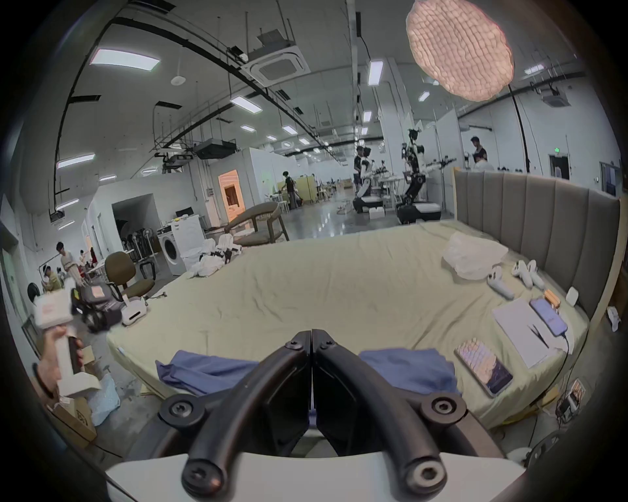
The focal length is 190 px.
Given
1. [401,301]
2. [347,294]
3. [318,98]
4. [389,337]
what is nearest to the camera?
[389,337]

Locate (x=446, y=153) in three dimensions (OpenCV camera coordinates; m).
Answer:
(2.268, -1.678, 2.362)

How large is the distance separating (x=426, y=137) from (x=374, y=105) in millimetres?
4077

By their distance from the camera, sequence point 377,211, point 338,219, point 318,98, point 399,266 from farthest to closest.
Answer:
point 318,98, point 338,219, point 377,211, point 399,266

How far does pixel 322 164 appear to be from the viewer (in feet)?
24.718

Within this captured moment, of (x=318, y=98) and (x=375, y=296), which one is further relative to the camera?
(x=318, y=98)

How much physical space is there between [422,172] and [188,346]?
2.966 m

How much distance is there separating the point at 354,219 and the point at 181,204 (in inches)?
278.84

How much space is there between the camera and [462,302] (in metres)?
0.407

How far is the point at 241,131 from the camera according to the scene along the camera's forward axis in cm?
655.5

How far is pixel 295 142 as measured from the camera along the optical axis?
24.121 feet

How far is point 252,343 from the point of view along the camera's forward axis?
17.56 inches

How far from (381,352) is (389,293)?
239 millimetres

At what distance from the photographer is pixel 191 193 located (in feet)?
22.696

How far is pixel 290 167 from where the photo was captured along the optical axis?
753.0 centimetres

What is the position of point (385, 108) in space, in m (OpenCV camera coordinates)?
(2.376, -4.726, 4.685)

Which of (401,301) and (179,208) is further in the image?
(179,208)

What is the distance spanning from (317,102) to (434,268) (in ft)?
29.006

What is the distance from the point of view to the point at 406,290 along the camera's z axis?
53.5cm

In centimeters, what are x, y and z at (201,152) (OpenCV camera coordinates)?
(-436.2, -386.2, 570.9)

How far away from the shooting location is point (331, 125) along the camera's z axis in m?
7.108

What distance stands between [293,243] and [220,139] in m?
7.743
